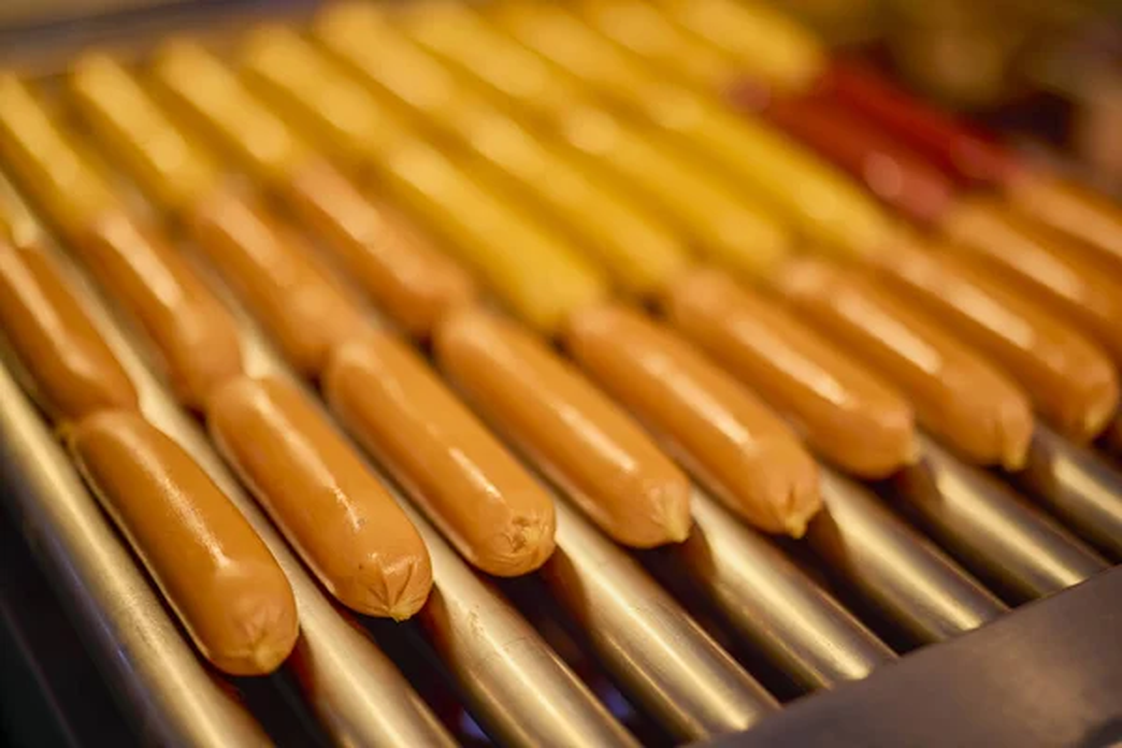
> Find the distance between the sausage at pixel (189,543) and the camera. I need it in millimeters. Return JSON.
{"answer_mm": 531}
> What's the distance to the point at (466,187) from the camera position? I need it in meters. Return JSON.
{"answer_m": 0.714}
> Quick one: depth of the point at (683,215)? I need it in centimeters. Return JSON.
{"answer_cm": 70.8}
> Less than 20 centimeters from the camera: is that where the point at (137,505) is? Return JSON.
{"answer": false}
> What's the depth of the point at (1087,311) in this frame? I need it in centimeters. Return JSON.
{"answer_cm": 65.2}
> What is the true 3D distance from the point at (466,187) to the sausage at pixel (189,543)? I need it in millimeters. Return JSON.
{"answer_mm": 231}
